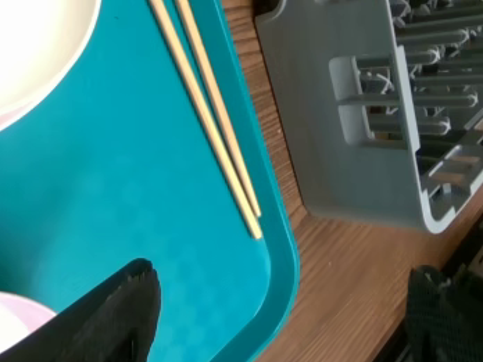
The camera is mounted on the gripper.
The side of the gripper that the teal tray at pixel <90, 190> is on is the left.
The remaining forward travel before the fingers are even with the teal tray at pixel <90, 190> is 0.123 m.
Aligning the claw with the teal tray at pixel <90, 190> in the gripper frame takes 0.100 m left and 0.062 m down.
